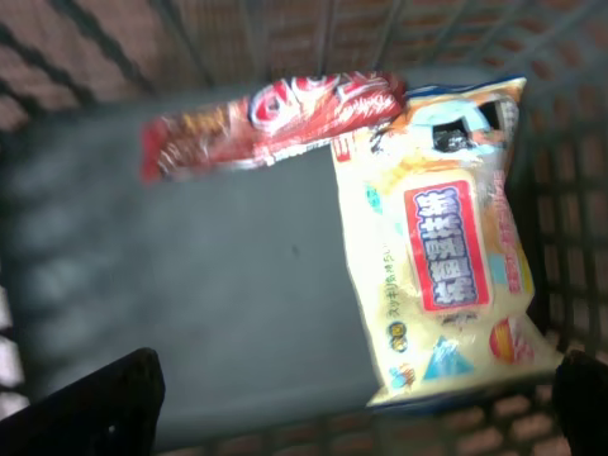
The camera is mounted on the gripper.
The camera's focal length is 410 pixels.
Input: How far should I advance the hand so its fingertips are level with the yellow snack packet at (441, 274)? Reply in plain English.
Output: Only counting the approach direction, the yellow snack packet at (441, 274) is forward of the fingertip plane by 15.4 cm.
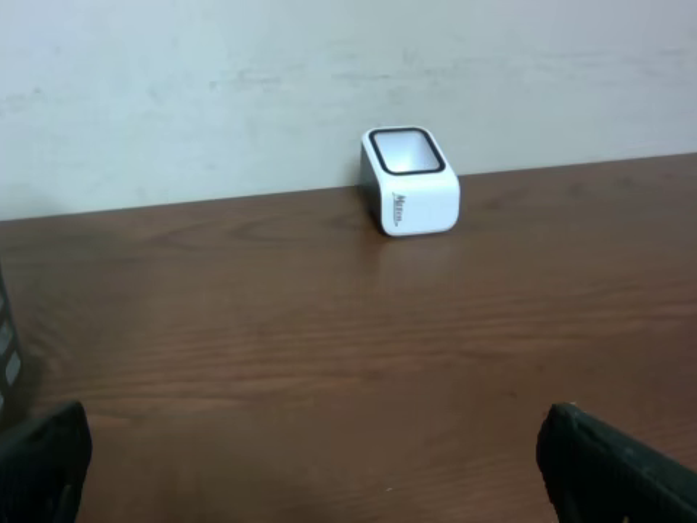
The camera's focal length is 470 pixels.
Input: How far should I advance the hand so its fingertips are level with the white barcode scanner at (410, 182)? Reply in plain English.
Output: Only counting the approach direction, the white barcode scanner at (410, 182) is forward of the fingertip plane by 40.5 cm.
